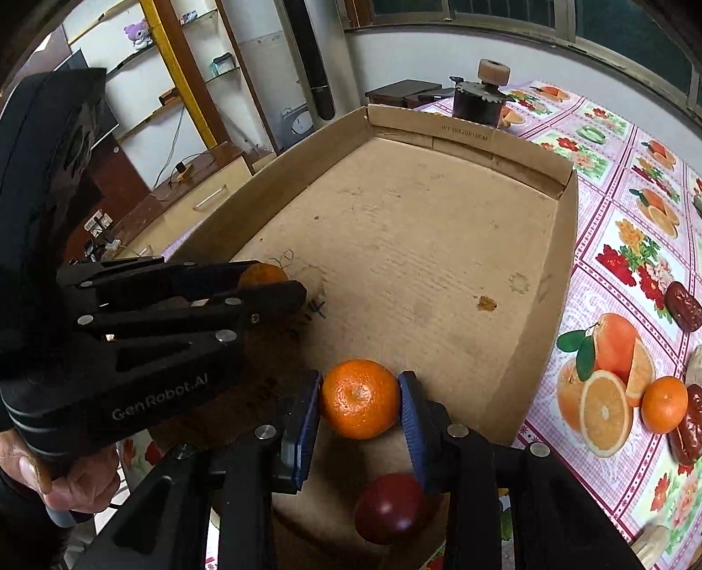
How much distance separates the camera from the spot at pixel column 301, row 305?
~6.3 in
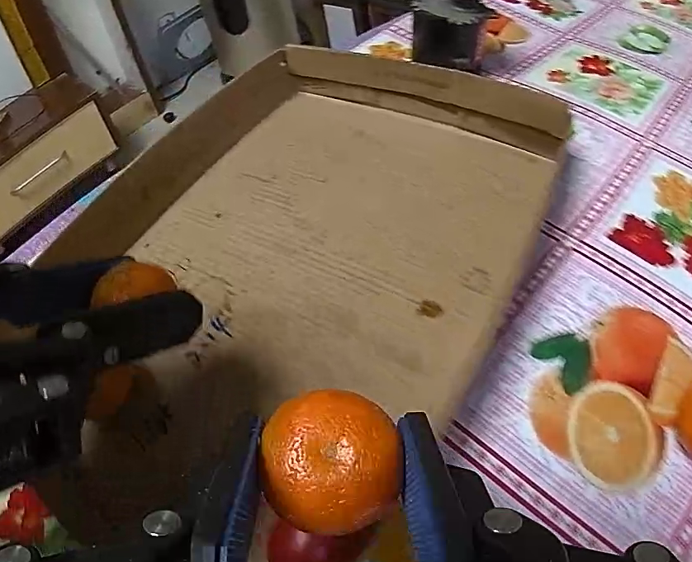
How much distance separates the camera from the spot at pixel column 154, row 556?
~2.5 in
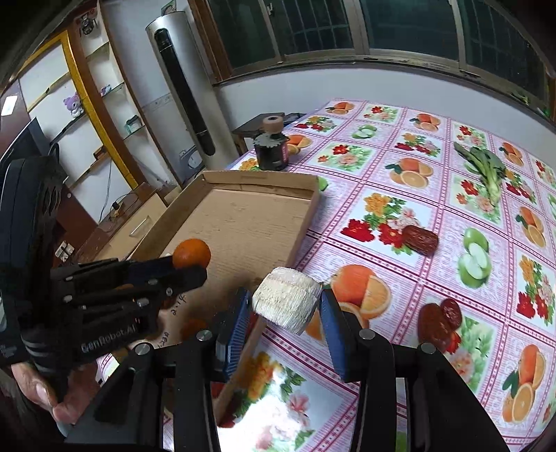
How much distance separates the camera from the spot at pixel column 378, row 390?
~1.9 in
